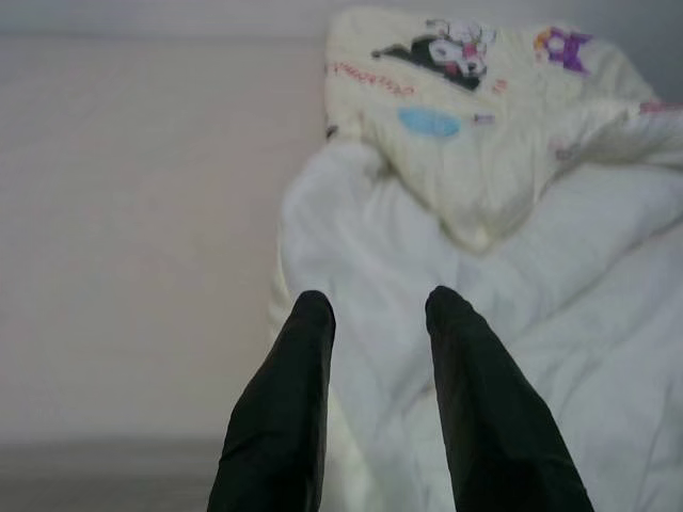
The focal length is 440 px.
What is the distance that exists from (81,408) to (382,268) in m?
0.30

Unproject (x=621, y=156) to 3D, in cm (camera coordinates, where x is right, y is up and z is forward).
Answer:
(33.6, 11.9, 52.9)

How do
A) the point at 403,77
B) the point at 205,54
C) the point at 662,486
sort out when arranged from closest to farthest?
the point at 662,486
the point at 403,77
the point at 205,54

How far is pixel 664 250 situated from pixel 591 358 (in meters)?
0.22

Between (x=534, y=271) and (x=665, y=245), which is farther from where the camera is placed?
(x=665, y=245)

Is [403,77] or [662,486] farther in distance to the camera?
[403,77]

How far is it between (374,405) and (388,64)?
64.2 centimetres

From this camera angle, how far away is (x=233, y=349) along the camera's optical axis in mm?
419

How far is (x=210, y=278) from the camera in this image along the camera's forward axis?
0.48 metres

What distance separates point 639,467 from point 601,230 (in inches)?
9.17

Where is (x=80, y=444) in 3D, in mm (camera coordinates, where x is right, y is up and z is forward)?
(-235, -168, 385)

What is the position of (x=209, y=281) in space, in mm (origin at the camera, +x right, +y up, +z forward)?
(-147, -29, 473)

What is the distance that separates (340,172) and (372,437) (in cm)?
26.4

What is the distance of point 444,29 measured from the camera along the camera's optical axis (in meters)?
0.83

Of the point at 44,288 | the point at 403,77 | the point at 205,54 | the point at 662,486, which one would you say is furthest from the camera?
the point at 205,54

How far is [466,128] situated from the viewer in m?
0.49

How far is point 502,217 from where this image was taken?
1.418 feet

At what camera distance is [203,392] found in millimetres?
394

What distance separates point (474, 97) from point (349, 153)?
0.34 m

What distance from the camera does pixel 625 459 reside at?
0.34m

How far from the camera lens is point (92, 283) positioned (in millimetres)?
473

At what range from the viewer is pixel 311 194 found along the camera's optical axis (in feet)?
1.37

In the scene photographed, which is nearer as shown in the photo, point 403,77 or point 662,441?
point 662,441
